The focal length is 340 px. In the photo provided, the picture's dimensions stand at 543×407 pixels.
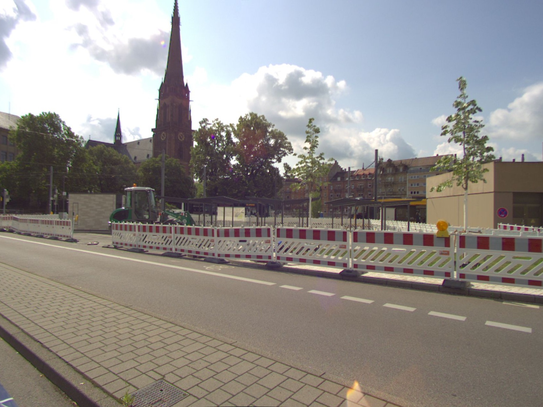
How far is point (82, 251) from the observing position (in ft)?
42.4

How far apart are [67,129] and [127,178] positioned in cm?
1566

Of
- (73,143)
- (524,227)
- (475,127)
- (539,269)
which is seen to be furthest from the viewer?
(73,143)

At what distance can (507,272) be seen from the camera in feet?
33.2

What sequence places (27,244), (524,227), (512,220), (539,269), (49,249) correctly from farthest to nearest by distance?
(512,220) → (524,227) → (27,244) → (49,249) → (539,269)

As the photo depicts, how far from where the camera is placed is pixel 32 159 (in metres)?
60.0

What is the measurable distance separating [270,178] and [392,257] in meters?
51.1

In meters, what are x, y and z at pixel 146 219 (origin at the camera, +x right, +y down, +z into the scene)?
(-6.15, 0.78, 16.21)

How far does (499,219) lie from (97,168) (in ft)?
257

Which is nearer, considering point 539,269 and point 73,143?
point 539,269

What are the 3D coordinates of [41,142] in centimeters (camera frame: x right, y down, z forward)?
(-4447, -1156, 6244)

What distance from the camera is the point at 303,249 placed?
39.7 feet

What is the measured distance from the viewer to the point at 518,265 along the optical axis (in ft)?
44.8

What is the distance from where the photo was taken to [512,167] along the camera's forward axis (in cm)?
2026

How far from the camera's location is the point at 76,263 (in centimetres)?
958

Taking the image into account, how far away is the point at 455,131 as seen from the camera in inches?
441

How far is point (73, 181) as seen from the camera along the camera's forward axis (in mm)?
64056

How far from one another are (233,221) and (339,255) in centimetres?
1669

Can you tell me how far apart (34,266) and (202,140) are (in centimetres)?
5996

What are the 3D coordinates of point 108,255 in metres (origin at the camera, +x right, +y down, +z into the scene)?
(-5.97, 1.85, 12.00)

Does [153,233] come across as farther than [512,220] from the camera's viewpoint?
No

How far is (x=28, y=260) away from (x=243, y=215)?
20771 mm

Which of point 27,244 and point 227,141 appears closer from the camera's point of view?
point 27,244
